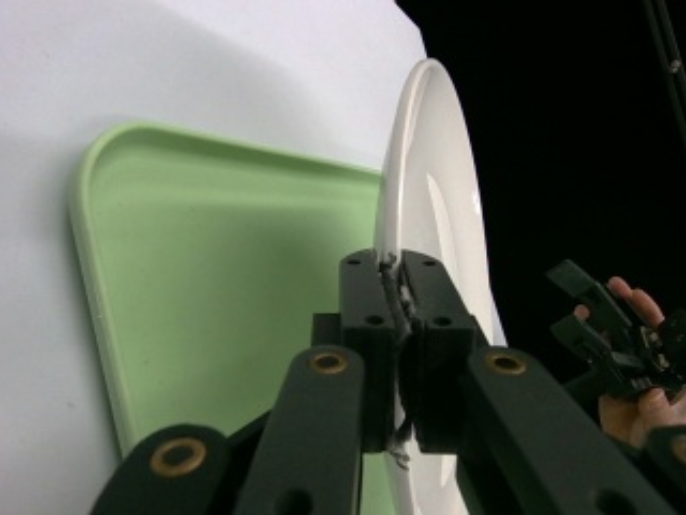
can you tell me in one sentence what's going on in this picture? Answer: a black gripper is holding a white dish on its edge beside a green tray on a white surface, with someone's hand and another black device off to the right.
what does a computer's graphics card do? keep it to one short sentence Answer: it handles drawing images and video for the screen.
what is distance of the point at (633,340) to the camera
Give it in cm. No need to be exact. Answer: 40 centimeters.
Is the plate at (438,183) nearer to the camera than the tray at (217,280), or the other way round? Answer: The tray.
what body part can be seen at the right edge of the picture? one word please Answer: hand
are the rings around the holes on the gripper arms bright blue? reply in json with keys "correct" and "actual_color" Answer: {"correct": false, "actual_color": "brass"}
